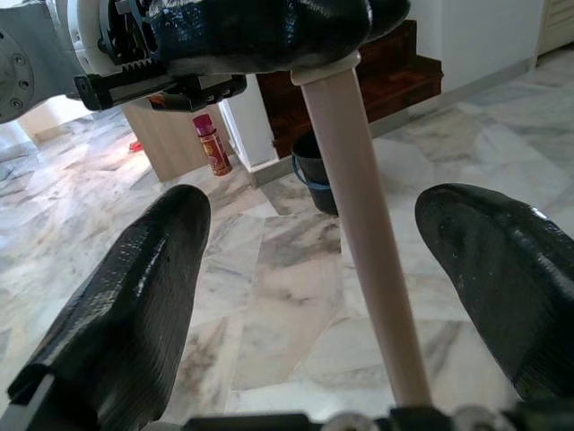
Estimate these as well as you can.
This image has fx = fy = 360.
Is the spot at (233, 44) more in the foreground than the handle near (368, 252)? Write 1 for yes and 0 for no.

1

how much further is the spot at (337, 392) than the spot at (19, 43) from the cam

727 millimeters

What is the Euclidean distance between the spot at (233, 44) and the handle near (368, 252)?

99 millimeters

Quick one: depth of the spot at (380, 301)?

161 millimeters

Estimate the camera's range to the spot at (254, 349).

1048 millimeters

